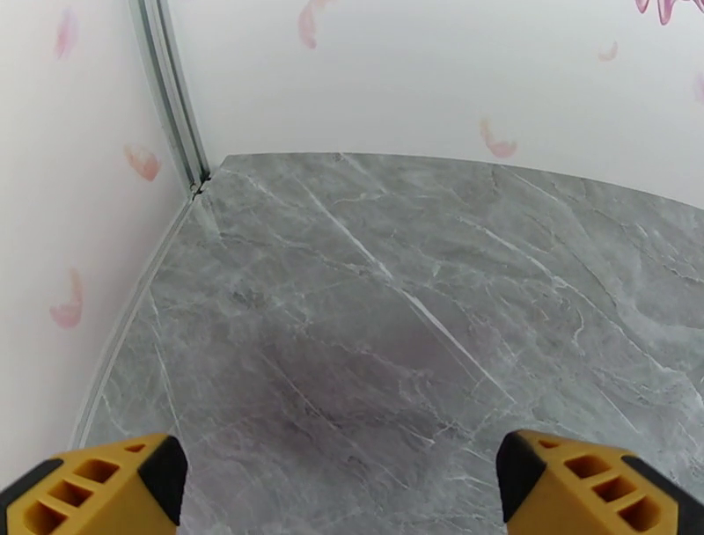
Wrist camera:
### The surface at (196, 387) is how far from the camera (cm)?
about 25.8 centimetres

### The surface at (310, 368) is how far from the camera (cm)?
about 26.7 centimetres

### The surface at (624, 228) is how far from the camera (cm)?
about 34.8 centimetres

